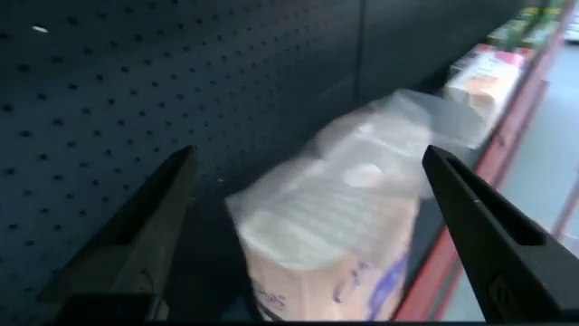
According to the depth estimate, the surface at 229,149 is 459mm from the camera.
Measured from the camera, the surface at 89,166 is 320mm away.
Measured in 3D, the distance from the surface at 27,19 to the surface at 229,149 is 266mm.
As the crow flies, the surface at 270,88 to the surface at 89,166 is 284mm.
